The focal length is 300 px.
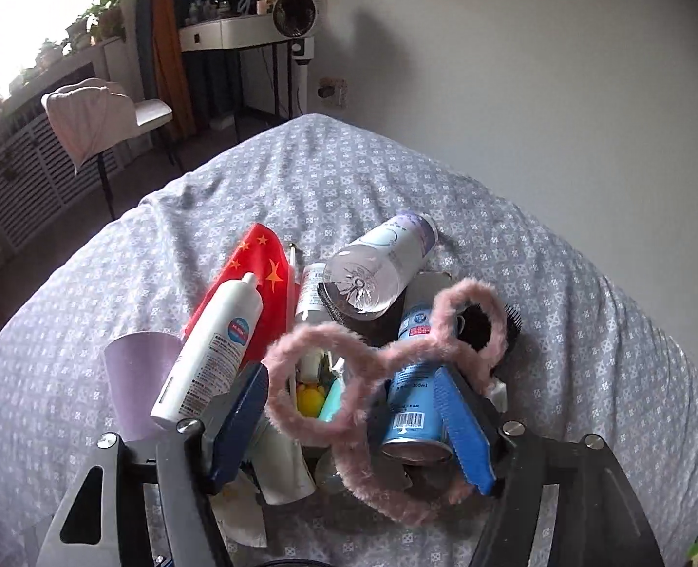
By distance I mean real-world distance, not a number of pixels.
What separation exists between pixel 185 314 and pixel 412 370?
23.7 cm

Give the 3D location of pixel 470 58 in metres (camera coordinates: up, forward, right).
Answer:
(0.705, 0.688, 0.380)

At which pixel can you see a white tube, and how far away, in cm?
[211,349], 17.5 cm

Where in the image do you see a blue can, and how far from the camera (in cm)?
(413, 387), 17.2 cm

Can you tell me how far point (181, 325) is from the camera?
278 millimetres

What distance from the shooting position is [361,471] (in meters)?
0.15

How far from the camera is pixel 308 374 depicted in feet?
0.76

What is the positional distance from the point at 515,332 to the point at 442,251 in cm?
13.0

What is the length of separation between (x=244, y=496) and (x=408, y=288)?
0.21 m

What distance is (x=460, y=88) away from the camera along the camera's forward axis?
0.78m

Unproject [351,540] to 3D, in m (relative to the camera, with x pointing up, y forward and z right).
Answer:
(-0.207, 0.175, 0.002)

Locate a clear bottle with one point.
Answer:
[377, 270]

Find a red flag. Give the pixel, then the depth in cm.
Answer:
(262, 262), 26.5 cm

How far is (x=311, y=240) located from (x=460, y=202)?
219mm

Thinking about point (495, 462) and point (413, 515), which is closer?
point (495, 462)

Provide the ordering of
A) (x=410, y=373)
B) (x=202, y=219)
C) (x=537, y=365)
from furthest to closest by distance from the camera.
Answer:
(x=202, y=219), (x=537, y=365), (x=410, y=373)

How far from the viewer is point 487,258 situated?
0.35 m

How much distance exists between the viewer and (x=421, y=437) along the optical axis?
5.78 inches

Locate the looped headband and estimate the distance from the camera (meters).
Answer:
(377,363), 0.170 meters

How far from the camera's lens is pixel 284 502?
6.46 inches

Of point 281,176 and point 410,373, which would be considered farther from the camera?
point 281,176

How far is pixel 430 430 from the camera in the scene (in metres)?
0.15
